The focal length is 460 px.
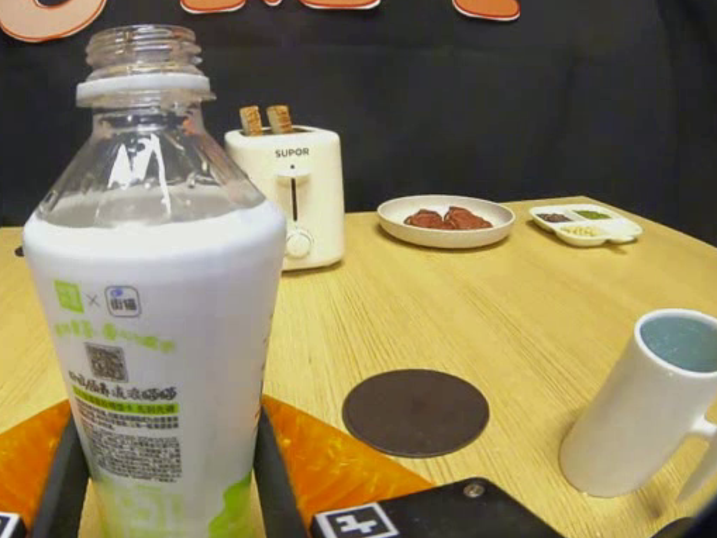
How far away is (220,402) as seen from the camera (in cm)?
9.8

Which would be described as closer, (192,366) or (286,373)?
(192,366)

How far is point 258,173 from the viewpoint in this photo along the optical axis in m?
0.415

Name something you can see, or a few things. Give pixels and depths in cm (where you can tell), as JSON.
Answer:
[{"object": "small white divided tray", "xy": [585, 223]}, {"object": "dark round coaster", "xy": [414, 411], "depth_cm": 24.4}]

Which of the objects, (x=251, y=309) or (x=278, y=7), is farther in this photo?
(x=278, y=7)

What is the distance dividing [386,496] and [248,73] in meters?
0.715

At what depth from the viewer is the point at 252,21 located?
62.5cm

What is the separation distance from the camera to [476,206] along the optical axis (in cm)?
62.5

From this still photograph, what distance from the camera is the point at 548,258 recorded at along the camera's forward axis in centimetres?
48.8

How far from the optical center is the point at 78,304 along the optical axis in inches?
3.00

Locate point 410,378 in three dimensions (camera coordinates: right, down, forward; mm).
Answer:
(36, 75, 275)

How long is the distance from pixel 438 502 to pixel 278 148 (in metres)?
0.377

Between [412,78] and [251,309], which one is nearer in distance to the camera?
[251,309]

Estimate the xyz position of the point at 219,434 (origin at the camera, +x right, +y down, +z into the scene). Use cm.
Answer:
(-3.0, 4.7, 10.3)

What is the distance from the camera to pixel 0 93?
0.561 m

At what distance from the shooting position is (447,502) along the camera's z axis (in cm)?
8.9

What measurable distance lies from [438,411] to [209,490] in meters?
0.160

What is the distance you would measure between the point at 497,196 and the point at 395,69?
0.331 m
